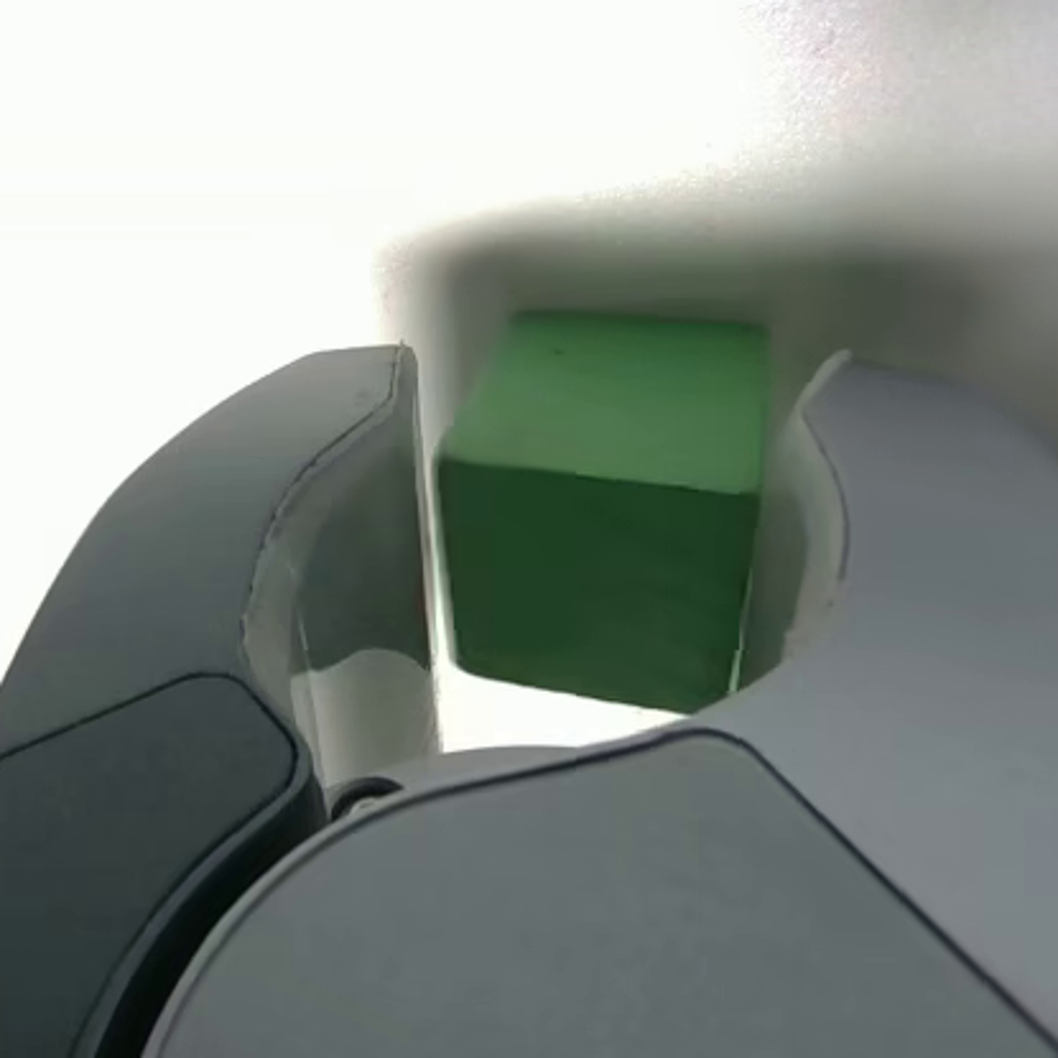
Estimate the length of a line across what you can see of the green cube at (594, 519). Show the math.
Real size ≈ 5.3 cm
Opposite edges: (580, 692), (612, 316)
Apparent size = √((612 - 580)² + (692 - 316)²) = 377 px
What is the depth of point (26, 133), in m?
0.16
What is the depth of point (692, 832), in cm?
5.7
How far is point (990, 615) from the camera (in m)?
0.07
